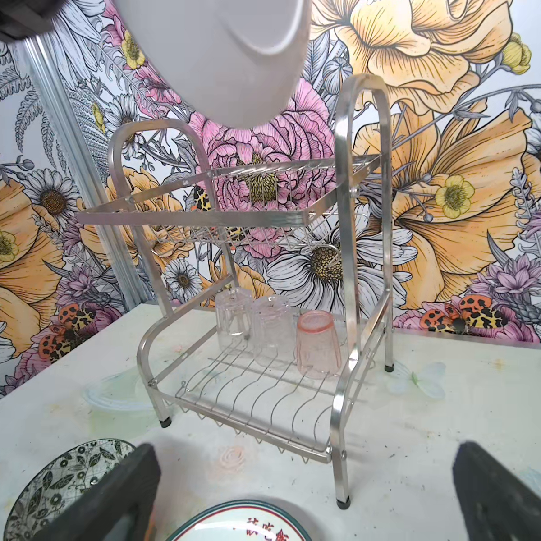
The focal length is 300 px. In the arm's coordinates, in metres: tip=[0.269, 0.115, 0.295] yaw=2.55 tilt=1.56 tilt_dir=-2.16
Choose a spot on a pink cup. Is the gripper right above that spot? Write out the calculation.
Pink cup: pixel (318, 343)
Going straight down, the gripper lands: below the picture
Gap right in the picture ≈ -0.002 m
Gap up in the picture ≈ 0.291 m
Picture right, in the arm's axes = (cos(yaw), sin(yaw)) = (cos(2.55), sin(2.55)) = (-0.830, 0.558)
Picture up, in the arm's axes = (-sin(yaw), cos(yaw)) = (-0.558, -0.830)
Move = gap right × picture right + gap up × picture up = -0.002 × (-0.830, 0.558) + 0.291 × (-0.558, -0.830) = (-0.161, -0.243) m
New position = tip + move = (0.269, 0.115) + (-0.161, -0.243) = (0.108, -0.128) m
Distance to move = √((-0.161)² + (-0.243)²) = 0.291 m
Lined up (within 0.02 m)? 0.291 ≥ 0.02, so no
